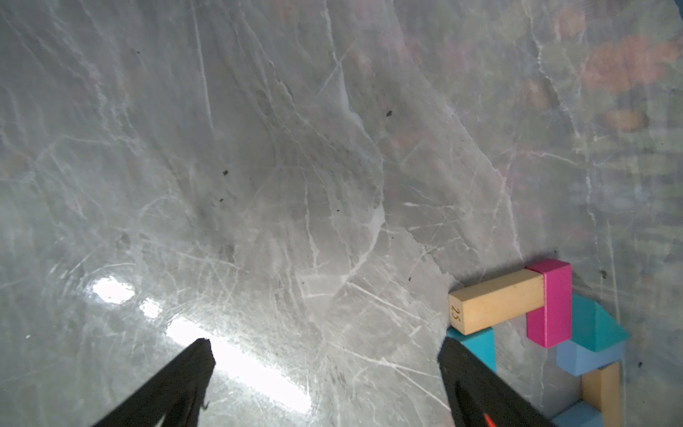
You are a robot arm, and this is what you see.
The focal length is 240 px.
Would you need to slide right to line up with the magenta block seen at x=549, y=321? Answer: Yes.
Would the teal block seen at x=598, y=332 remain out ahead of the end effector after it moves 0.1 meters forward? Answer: No.
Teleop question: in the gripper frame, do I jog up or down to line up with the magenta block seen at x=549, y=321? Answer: To aim directly at the magenta block seen at x=549, y=321, the end effector must shift, in its own frame, down.
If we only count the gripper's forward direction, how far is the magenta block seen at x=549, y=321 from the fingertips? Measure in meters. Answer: 0.069 meters in the pointing direction.
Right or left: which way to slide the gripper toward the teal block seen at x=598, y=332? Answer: right
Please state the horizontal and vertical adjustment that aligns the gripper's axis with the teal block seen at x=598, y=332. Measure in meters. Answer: The sideways and vertical offset from the gripper's axis to the teal block seen at x=598, y=332 is 0.203 meters right and 0.069 meters down.
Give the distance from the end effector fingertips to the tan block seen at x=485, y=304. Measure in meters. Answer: The fingertips are 0.132 meters from the tan block seen at x=485, y=304.
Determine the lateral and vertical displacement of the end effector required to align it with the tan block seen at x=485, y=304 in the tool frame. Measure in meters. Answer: To line the gripper up with the tan block seen at x=485, y=304 in its own frame, it should move 0.109 meters right and 0.043 meters down.
